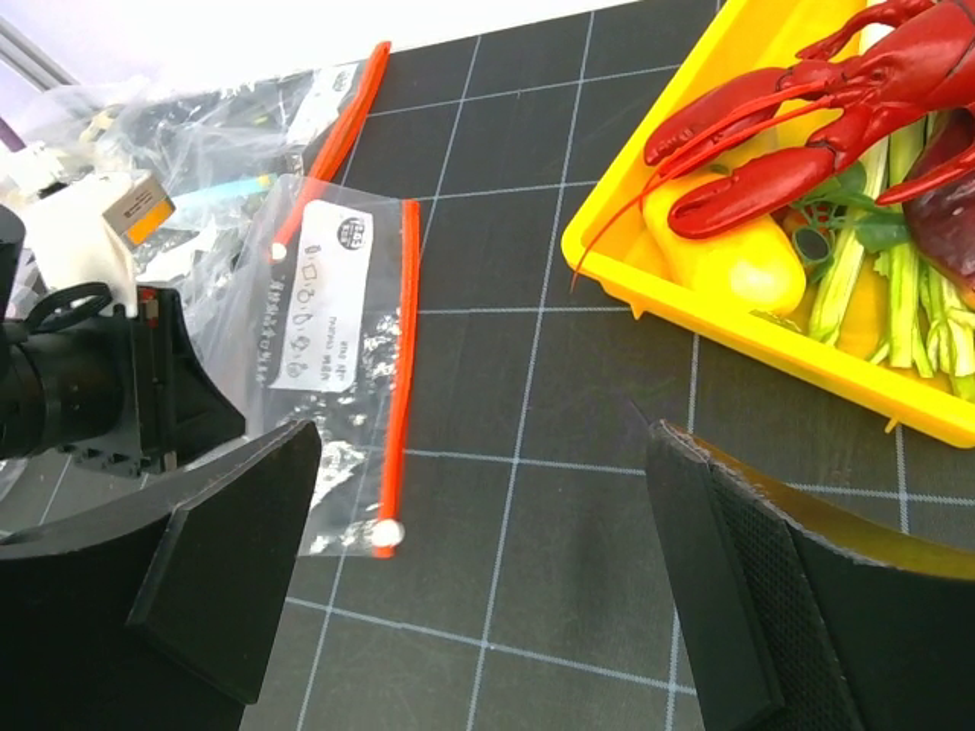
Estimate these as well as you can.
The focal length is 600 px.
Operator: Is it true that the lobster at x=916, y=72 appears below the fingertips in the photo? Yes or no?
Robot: No.
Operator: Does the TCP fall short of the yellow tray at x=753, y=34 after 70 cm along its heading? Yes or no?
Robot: No.
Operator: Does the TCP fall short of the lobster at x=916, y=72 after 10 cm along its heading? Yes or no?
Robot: Yes.
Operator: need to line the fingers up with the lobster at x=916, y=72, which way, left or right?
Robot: The lateral correction needed for the lobster at x=916, y=72 is to the right.
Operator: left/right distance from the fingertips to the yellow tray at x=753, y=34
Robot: Lining my fingers up with the yellow tray at x=753, y=34 takes a sideways move of 18.2 cm right.
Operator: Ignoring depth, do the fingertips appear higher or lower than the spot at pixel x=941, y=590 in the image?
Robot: The fingertips are higher in the image.
